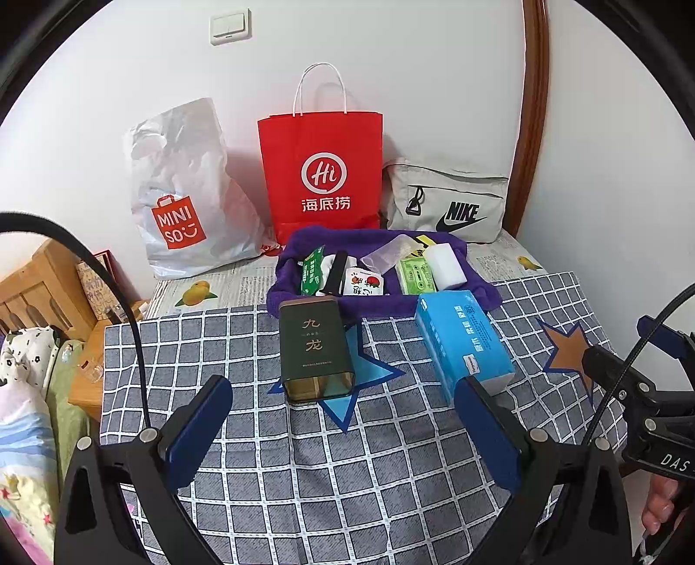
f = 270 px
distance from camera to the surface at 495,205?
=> 54.2 centimetres
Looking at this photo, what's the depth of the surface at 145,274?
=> 65.1 centimetres
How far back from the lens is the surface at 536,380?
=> 30.6 centimetres
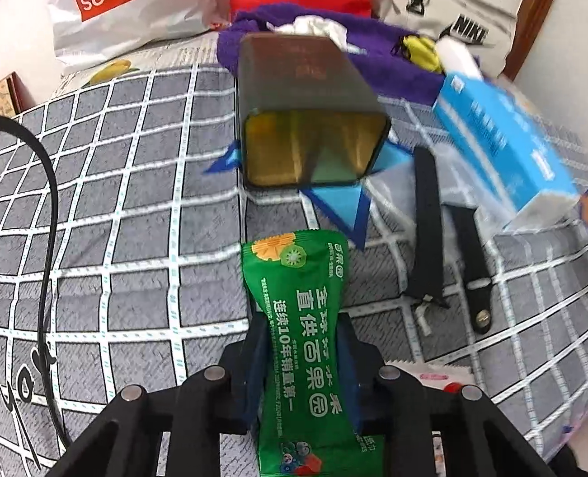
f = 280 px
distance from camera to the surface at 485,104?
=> 17.8 centimetres
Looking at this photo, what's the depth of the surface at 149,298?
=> 12.5 centimetres
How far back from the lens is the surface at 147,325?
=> 11.8 centimetres
